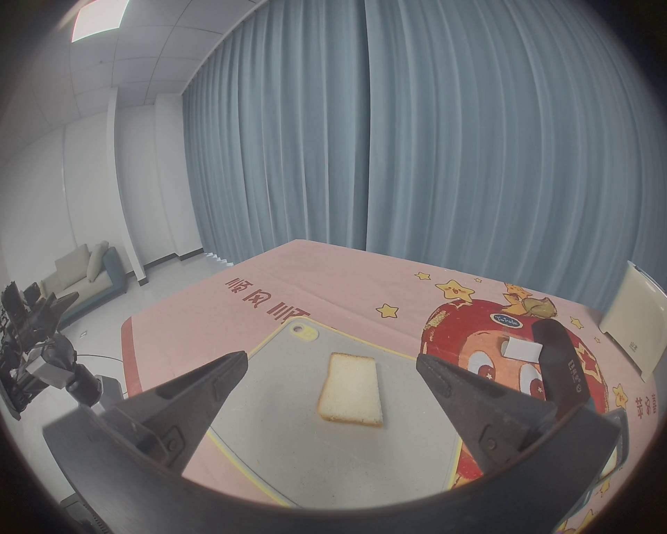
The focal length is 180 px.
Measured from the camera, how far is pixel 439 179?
2.333 ft

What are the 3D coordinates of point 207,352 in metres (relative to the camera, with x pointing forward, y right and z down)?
(0.207, -0.176, 0.118)

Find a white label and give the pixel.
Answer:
[523,350]

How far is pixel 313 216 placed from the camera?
47.06 inches

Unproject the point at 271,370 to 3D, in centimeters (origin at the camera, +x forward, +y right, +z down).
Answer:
(19.0, -7.4, 12.0)

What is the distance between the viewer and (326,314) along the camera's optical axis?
11.22 inches

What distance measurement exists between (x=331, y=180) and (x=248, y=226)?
108.0 cm

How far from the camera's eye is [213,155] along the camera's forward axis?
62.98 inches

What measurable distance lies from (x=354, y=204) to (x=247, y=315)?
832mm

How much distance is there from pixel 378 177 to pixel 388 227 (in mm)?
270

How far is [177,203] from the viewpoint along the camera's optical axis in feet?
7.702

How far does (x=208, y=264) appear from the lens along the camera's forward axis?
2504 millimetres

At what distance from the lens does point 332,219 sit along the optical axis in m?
1.093

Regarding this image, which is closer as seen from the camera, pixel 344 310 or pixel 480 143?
pixel 344 310

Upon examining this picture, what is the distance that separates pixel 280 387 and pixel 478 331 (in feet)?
0.932

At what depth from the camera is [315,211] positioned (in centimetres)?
117.3

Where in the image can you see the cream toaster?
(636, 320)

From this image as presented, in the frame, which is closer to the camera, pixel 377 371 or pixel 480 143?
pixel 377 371

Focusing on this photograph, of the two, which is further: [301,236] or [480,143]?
[301,236]
